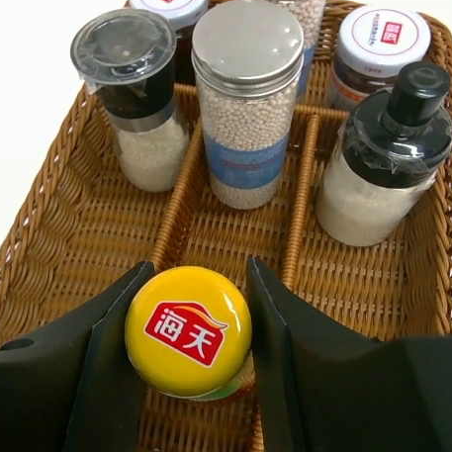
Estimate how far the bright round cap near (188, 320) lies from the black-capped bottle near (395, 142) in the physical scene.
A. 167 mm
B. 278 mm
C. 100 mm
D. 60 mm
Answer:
A. 167 mm
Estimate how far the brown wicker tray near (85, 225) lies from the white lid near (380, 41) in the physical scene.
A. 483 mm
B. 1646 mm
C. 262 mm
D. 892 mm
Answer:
C. 262 mm
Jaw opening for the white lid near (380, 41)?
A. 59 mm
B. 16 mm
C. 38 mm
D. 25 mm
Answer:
A. 59 mm
